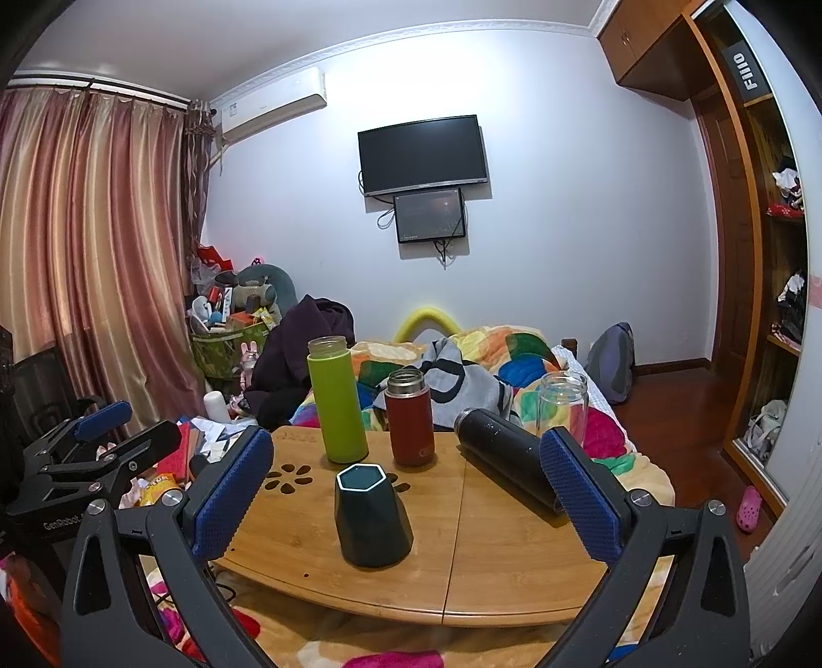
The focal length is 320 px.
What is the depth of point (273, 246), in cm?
201.5
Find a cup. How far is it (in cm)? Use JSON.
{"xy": [373, 517], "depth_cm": 23.9}
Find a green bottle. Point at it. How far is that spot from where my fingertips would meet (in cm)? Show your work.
Where the fingertips would meet: at (406, 429), depth ~ 12.9 cm
Green bottle: at (337, 401), depth ~ 41.6 cm
Forward = object depth - fingertip depth = 41.6 - 12.9 = 28.7 cm
Right of the fingertips ~ -9.0 cm
Down from the fingertips ~ 4.3 cm
Straight-line distance = sqrt(forward**2 + right**2 + down**2) = sqrt(28.7**2 + (-9.0)**2 + 4.3**2) = 30.4 cm
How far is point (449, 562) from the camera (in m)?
0.242
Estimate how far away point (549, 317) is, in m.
1.803
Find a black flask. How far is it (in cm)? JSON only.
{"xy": [506, 465], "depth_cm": 33.4}
